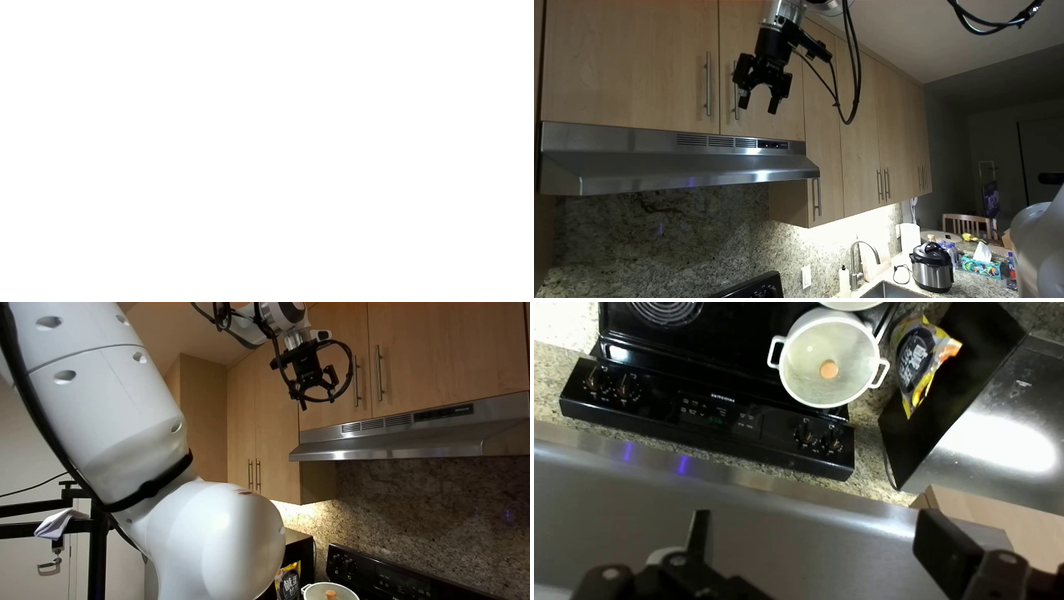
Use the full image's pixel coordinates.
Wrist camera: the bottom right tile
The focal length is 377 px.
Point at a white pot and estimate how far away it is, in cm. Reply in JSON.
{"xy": [815, 379], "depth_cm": 94.1}
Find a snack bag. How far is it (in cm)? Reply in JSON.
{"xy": [915, 358], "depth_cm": 86.4}
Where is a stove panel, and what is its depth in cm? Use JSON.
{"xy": [723, 425], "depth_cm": 93.7}
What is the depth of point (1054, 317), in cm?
85.6
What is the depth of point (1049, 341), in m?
0.691
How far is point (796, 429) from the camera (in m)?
0.989
